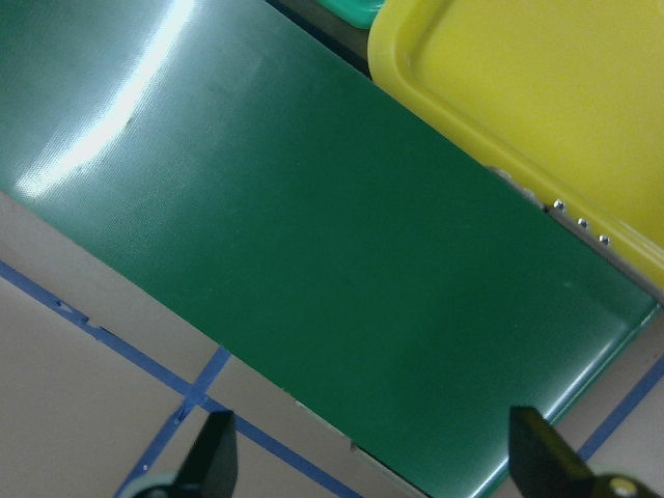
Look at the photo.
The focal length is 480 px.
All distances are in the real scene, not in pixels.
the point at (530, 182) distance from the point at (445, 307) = 9.3 cm
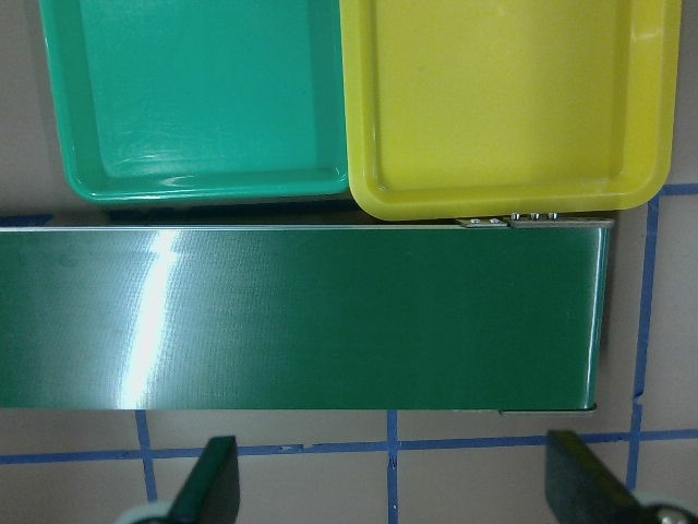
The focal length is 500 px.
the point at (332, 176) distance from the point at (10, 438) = 41.8 cm
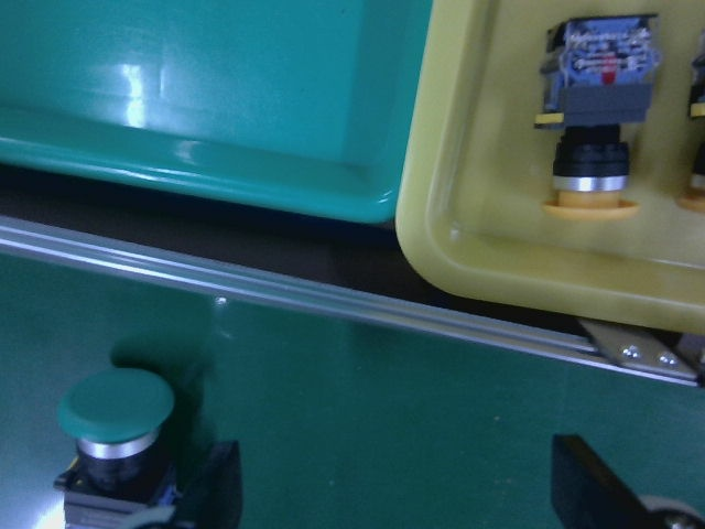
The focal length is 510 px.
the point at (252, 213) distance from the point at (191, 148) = 4.0 cm
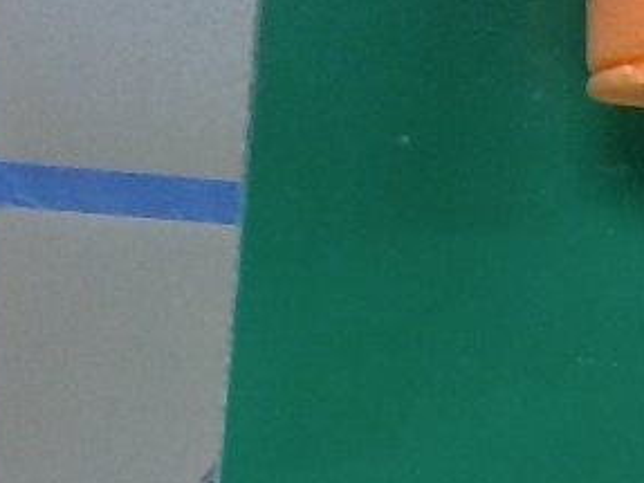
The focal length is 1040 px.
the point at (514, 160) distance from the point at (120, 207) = 11.0 cm
